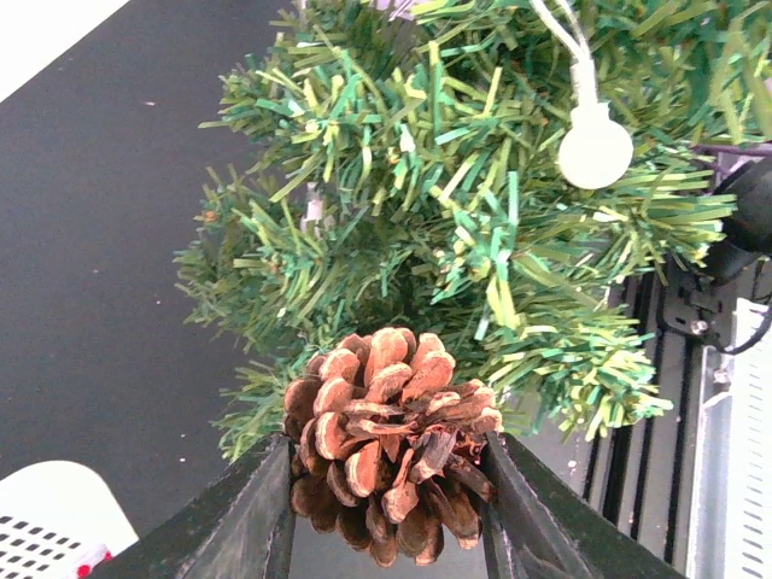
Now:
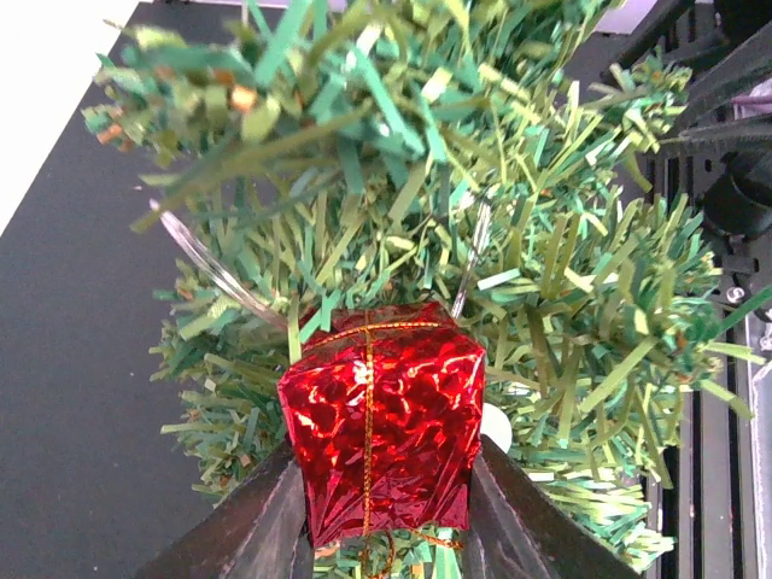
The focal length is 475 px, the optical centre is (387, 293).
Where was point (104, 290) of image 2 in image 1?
[88, 187]
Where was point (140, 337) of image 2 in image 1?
[115, 239]
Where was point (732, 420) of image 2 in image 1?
[680, 440]
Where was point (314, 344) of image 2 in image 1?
moved
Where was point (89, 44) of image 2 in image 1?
out of view
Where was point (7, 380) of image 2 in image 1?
out of view
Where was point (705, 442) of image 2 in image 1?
[653, 454]
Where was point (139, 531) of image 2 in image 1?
[60, 429]
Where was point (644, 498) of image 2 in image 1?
[590, 497]
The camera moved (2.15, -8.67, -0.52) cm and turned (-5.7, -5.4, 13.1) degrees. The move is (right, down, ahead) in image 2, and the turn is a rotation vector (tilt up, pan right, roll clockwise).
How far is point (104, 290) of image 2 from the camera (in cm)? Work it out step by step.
In image 1: (88, 187)
Lens distortion: small
Without the rotation = (88, 187) rotated by (5.7, 5.4, -13.1) degrees = (121, 208)
Disparity in y = 208 - 290 = -82 px
Pixels from centre = 208 - 293 = -85 px
Depth = (focal length * move down - pixels from centre * move ahead) / disparity = (475 * (-8.67) - (-85) * (-0.52)) / (-82) = (-4118.25 - 44.2) / (-82) = -4162.45 / (-82) = 50.8 cm
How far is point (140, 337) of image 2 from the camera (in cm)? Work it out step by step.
In image 1: (115, 239)
Lens distortion: small
Without the rotation = (115, 239) rotated by (5.7, 5.4, -13.1) degrees = (159, 251)
Disparity in y = 251 - 337 = -86 px
Pixels from centre = 251 - 293 = -42 px
Depth = (focal length * move down - pixels from centre * move ahead) / disparity = (475 * (-8.67) - (-42) * (-0.52)) / (-86) = (-4118.25 - 21.84) / (-86) = -4140.09 / (-86) = 48.1 cm
